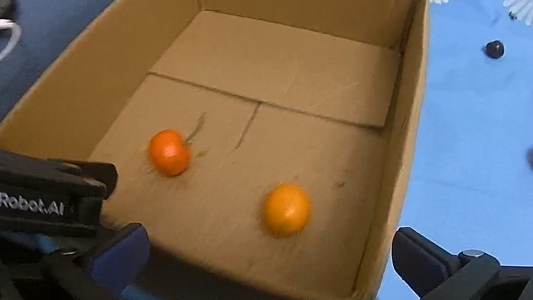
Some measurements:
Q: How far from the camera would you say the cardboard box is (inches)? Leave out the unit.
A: 17.1
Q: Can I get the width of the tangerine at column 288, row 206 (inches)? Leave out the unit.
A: 1.4
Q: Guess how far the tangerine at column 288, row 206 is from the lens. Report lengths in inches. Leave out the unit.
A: 11.4
